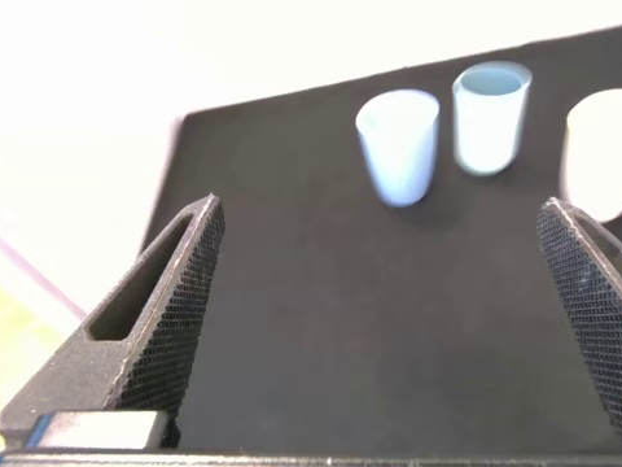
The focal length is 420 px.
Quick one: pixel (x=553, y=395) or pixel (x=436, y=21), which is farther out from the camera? Pixel (x=436, y=21)
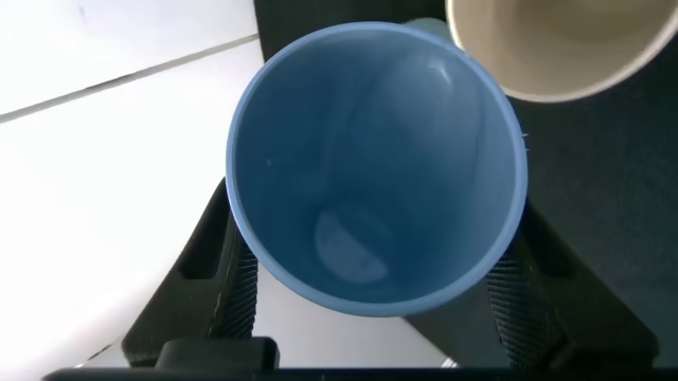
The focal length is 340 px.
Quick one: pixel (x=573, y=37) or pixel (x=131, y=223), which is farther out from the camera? Pixel (x=131, y=223)
